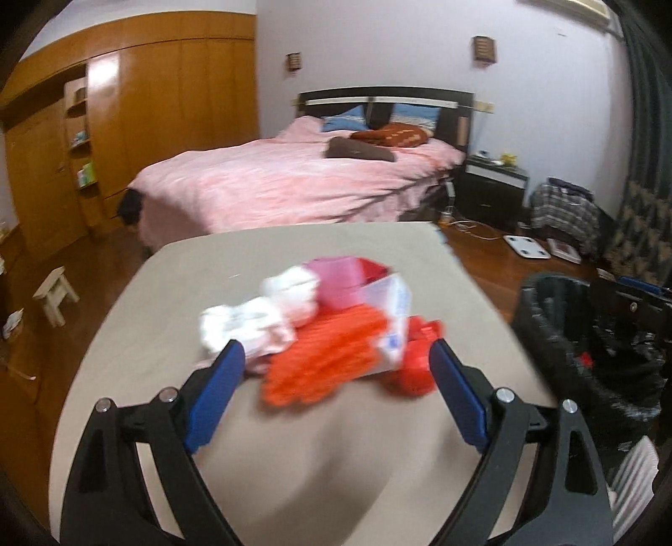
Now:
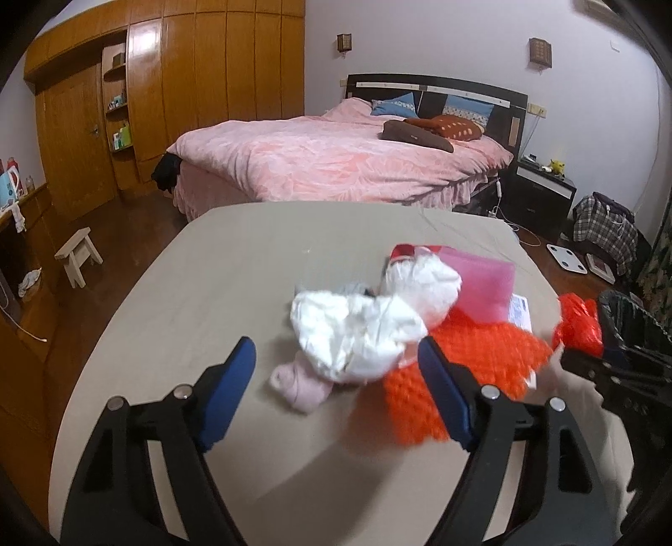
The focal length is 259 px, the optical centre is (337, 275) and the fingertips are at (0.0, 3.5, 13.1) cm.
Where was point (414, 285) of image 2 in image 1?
[275, 291]
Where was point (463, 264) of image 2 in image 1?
[324, 266]
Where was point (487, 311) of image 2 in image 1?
[342, 298]
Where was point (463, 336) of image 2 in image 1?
[326, 321]
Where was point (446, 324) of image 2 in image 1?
[319, 315]
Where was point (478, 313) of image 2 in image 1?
[336, 302]
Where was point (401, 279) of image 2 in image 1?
[267, 288]
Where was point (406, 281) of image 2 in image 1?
[271, 289]
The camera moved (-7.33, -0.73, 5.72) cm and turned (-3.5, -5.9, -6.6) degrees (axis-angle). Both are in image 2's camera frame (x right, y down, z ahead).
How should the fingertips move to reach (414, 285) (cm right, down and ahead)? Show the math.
In image 1: (275, 291)
Lens distortion: small
With the camera's turn undone = (275, 291) rotated by (3.5, 5.9, 6.6) degrees = (302, 269)
Shift in x = 302 - 414 = -112 px
Pixels from centre = 302 - 337 = -35 px
Depth = (focal length * move right - pixels from centre * move ahead) / shift = (259 * (-7.33) - (-35) * 5.72) / (-112) = (-1898.47 - (-200.2)) / (-112) = -1698.27 / (-112) = 15.2 cm
Right of the camera ≈ 4.7 cm
Down from the camera ≈ 0.6 cm
Offset = (right, down, depth) - fingertips = (4.7, 0.6, 15.2) - (0.0, 3.5, 13.1) = (4.7, -2.9, 2.1) cm
Between the fingers? no
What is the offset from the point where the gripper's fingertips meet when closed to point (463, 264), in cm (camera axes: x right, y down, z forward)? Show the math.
In image 1: (324, 266)
Lens distortion: too large to triangulate
Depth by eye ≈ 15.6 cm
Right of the camera ≈ 8.3 cm
Down from the camera ≈ -0.7 cm
Offset = (right, down, depth) - fingertips = (8.3, -0.7, 15.6) - (0.0, 3.5, 13.1) = (8.3, -4.2, 2.5) cm
Between the fingers? no
